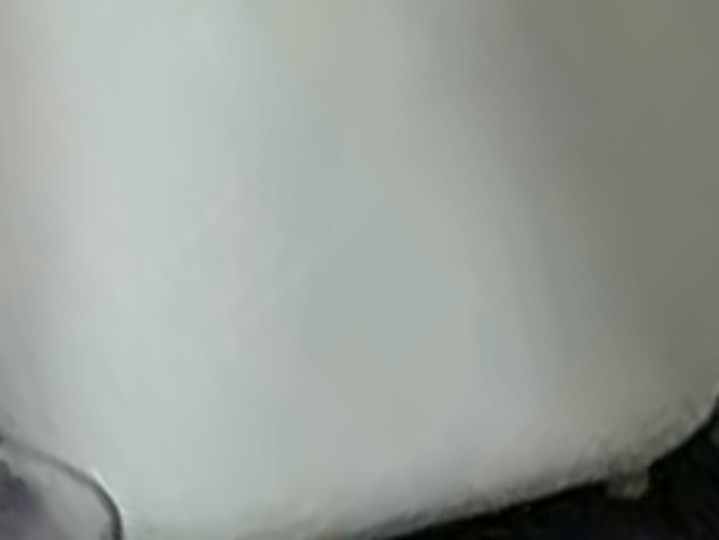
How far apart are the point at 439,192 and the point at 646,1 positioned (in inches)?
3.61

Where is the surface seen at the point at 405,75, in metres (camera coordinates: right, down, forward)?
(0.015, -0.063, 0.773)

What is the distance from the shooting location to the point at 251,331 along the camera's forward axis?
2.557 feet

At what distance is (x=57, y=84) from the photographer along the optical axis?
74.0cm

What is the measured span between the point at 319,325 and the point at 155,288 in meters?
0.06

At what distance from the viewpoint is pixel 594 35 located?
78.2 centimetres

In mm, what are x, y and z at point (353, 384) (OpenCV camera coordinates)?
(-2, 38, 794)

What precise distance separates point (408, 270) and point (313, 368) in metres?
0.04

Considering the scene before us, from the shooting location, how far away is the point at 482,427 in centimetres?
81.1

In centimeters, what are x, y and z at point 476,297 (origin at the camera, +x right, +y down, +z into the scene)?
(3.9, 0.9, 80.2)

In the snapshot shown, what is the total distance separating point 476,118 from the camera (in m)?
0.79

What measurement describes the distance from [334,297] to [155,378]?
0.211 feet

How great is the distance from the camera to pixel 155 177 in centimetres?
75.7

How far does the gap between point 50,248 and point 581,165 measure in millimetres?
177

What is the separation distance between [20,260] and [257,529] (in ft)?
0.39

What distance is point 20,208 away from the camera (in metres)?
0.76

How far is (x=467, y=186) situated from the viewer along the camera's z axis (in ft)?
2.59

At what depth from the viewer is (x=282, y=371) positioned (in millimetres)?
786
